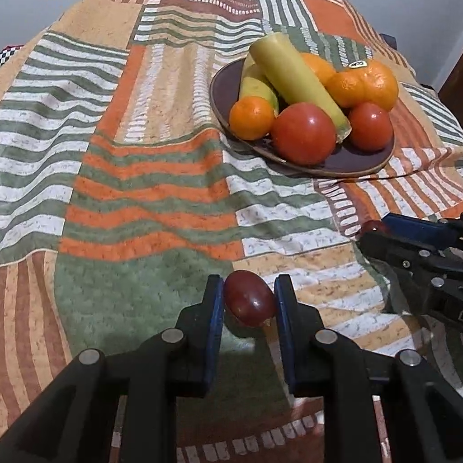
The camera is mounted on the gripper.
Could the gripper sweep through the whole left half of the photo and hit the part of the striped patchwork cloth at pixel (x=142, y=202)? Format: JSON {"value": "yes"}
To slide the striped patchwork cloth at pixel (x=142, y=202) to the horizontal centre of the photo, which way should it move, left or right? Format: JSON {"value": "right"}
